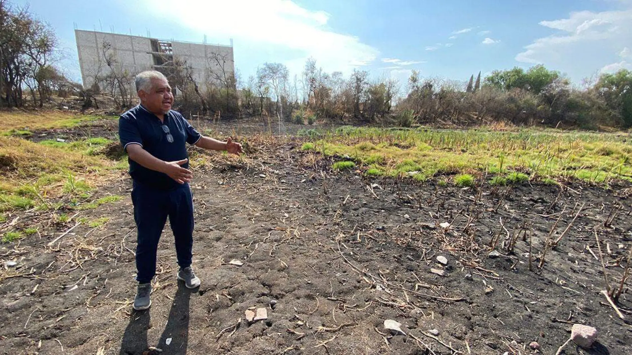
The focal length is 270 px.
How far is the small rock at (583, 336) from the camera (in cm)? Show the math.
Edges: (570, 336), (597, 336)
Actual size ≈ 17.9 cm
Apparent size = 597 - 570 = 27 px
Distance from the camera = focal length × actual size / apparent size = 270 × 17.9 / 27 = 179.0 cm
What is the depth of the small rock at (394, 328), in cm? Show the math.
Edges: (383, 322), (406, 333)
Actual size ≈ 18.3 cm
Apparent size = √((406 - 383)² + (333 - 322)²) = 25 px
Distance from the camera = focal length × actual size / apparent size = 270 × 18.3 / 25 = 197.6 cm
